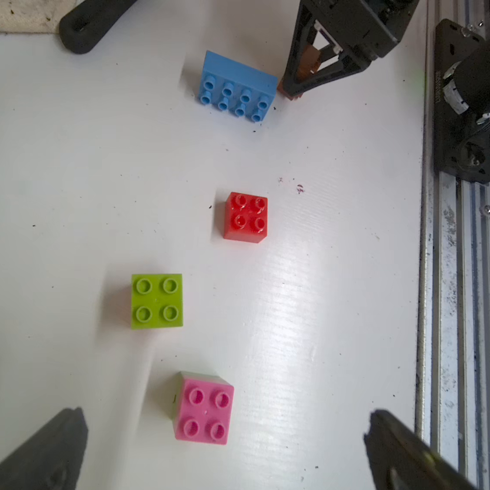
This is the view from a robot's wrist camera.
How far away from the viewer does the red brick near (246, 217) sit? about 227 millimeters
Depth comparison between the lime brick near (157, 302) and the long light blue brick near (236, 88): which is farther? the long light blue brick
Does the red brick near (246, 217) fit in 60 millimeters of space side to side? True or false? true
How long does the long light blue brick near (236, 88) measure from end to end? about 62 millimeters
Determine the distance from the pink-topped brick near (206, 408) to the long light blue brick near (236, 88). about 230 millimeters
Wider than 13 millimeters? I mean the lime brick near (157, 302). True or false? true
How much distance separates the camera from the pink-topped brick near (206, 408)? about 176 millimeters
